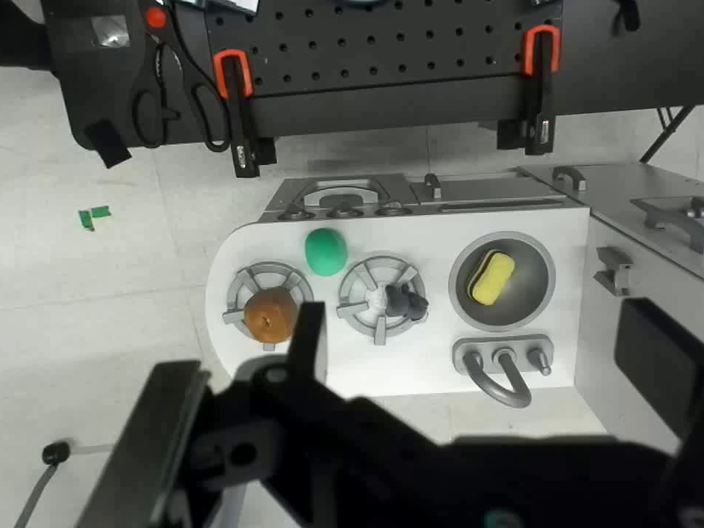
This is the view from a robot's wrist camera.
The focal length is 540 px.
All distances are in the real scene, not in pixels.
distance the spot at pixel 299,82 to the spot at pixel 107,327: 1.08 meters
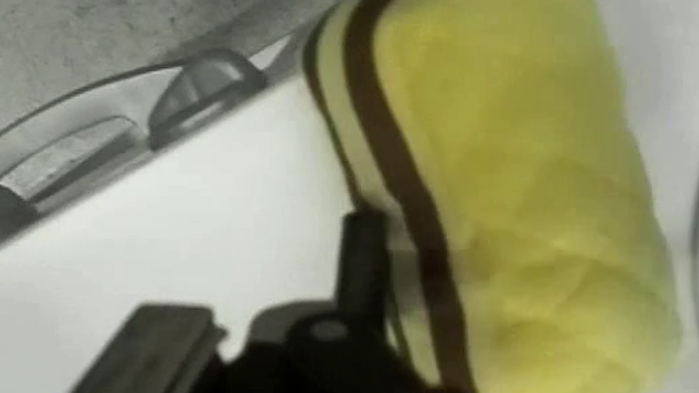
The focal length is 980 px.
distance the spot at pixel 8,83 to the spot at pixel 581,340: 0.64 meters
